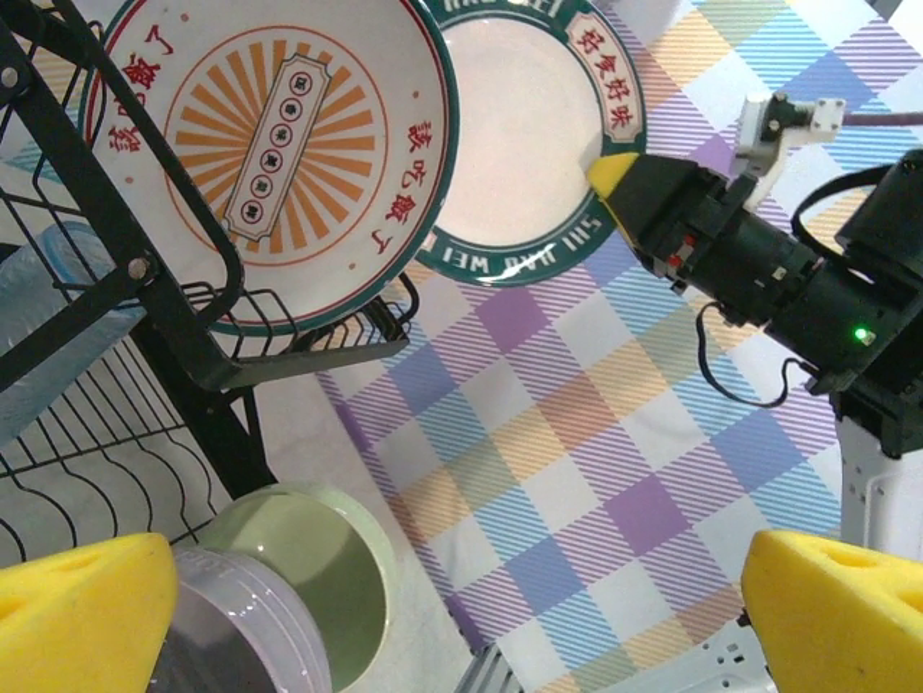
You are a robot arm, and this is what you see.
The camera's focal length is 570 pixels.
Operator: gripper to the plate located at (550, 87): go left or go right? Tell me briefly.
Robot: The lateral correction needed for the plate located at (550, 87) is to the right.
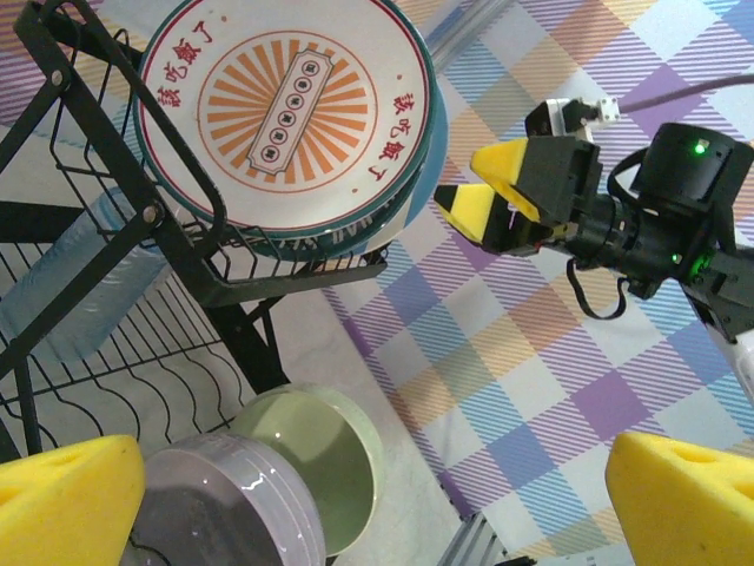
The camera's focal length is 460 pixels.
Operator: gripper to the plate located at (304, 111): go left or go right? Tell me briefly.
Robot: The lateral correction needed for the plate located at (304, 111) is to the left.
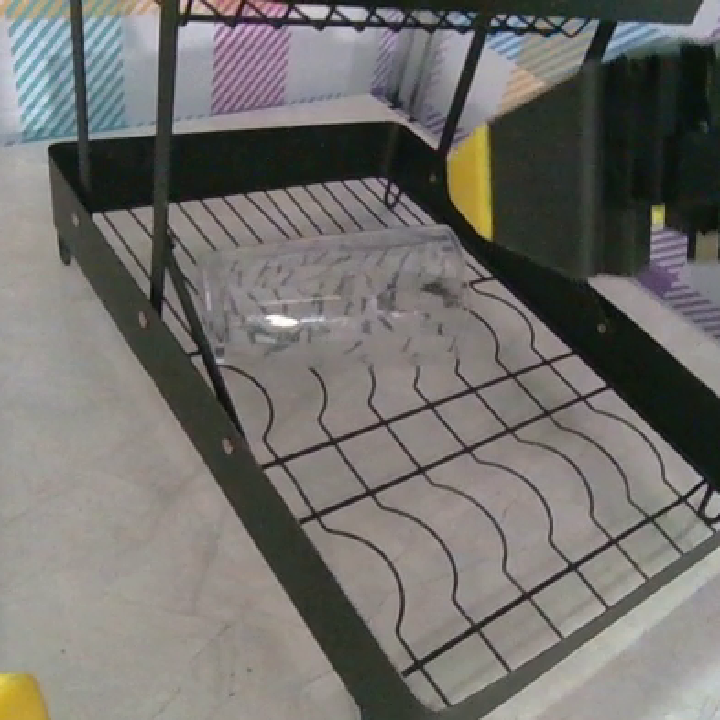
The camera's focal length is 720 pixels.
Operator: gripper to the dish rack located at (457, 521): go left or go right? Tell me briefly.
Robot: The lateral correction needed for the dish rack located at (457, 521) is to the right.
